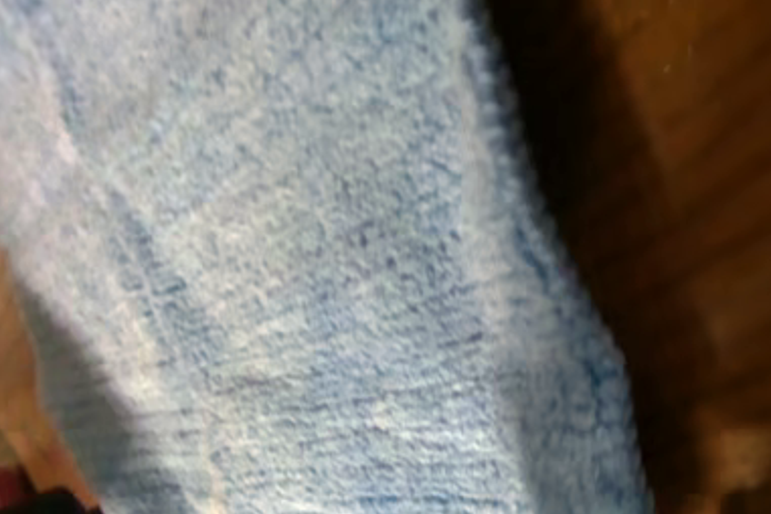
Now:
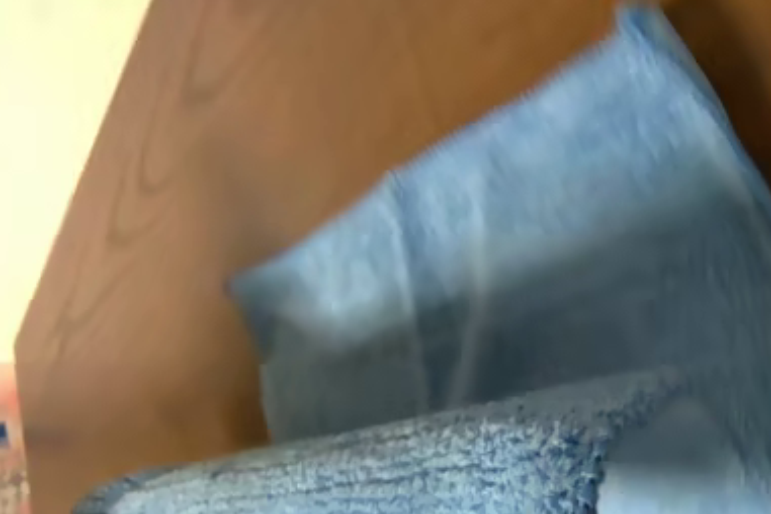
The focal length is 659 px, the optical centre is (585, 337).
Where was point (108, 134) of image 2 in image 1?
out of view
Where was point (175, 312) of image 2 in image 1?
out of view
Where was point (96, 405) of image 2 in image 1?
out of view
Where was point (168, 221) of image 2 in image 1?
out of view
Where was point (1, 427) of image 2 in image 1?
out of view
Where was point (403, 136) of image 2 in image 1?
out of view
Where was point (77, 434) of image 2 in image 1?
out of view
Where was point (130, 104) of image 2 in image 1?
out of view
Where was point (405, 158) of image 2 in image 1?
out of view
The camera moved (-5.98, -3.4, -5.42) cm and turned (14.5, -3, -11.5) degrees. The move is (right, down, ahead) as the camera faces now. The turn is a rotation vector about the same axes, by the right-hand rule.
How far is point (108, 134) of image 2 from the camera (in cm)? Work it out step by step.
Same point in image 1: out of view, so can't triangulate
Depth ≈ 53.8 cm
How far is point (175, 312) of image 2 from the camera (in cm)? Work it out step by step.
Same point in image 1: out of view, so can't triangulate
Depth ≈ 43.8 cm
